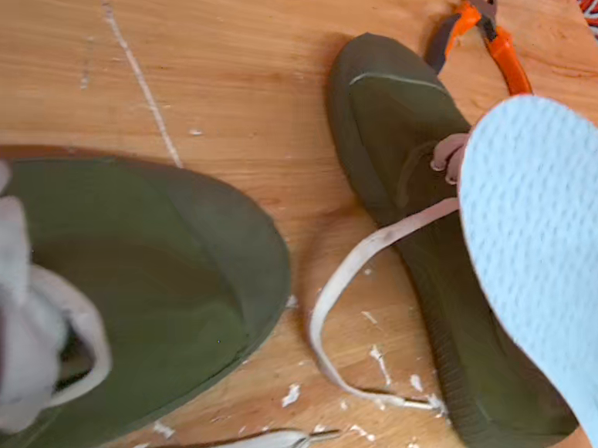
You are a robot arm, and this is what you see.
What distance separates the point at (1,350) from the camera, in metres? 0.140 m.
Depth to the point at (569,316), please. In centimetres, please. 18.7 cm.
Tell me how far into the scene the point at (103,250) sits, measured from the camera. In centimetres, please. 20.7 cm.
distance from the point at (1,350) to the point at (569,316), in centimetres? 17.5 cm.
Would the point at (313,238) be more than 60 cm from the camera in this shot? Nope.
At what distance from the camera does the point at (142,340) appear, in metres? 0.192 m.
